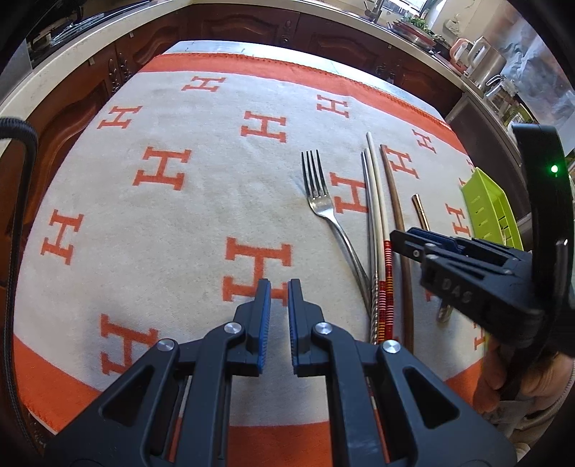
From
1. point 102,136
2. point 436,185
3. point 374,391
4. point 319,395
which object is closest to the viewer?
point 374,391

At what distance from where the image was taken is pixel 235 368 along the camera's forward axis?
0.066 metres

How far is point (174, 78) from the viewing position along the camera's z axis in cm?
23.0

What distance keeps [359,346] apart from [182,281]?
0.367 ft

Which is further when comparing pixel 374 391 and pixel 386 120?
pixel 386 120

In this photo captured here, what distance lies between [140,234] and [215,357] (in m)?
0.115

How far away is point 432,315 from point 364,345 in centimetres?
14.2

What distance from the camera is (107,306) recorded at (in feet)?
0.352

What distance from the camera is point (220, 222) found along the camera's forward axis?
0.507 ft

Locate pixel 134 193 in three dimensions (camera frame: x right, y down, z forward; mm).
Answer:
(-119, -26, 148)

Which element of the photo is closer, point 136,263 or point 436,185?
point 136,263

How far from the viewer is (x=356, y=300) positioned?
15.0cm

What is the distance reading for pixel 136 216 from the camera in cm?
14.1

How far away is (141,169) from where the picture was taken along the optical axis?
159mm

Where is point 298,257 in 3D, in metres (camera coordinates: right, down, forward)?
(0.012, 0.023, 0.156)

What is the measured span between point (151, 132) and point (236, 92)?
0.116m

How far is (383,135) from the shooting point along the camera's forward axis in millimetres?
260
